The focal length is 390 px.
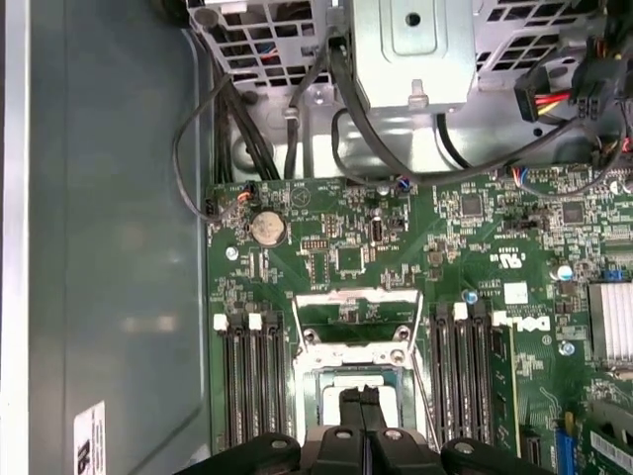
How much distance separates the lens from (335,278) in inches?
9.38

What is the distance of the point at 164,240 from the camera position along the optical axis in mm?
197

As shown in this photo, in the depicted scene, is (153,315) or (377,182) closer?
(153,315)

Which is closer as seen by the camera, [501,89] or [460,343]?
[460,343]

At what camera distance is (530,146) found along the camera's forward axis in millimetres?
220

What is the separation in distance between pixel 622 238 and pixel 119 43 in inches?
11.08

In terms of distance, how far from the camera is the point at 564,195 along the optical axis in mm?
227

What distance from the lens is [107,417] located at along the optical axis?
5.60 inches

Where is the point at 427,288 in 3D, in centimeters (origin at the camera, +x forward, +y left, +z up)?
(23.4, -6.7, -2.6)

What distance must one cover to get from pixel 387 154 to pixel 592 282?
5.81 inches

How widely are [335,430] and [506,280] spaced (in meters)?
0.16

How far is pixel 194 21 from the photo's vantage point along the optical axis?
18.5 centimetres

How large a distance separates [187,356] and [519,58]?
0.846 feet

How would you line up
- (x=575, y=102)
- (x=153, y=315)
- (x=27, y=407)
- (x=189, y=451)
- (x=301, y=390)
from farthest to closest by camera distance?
(x=301, y=390), (x=189, y=451), (x=153, y=315), (x=575, y=102), (x=27, y=407)

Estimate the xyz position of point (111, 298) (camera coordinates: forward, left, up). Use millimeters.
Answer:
(149, 78, -20)

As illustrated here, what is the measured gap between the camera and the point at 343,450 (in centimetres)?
9.9

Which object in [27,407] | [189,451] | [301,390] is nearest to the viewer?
[27,407]

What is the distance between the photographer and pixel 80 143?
0.13m

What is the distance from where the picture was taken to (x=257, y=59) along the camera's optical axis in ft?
0.72

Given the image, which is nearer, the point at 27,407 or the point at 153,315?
the point at 27,407

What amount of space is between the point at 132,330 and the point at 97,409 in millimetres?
34

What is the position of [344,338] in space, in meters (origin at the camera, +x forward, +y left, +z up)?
(0.236, -0.018, -0.056)

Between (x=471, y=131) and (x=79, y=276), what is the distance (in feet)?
0.76
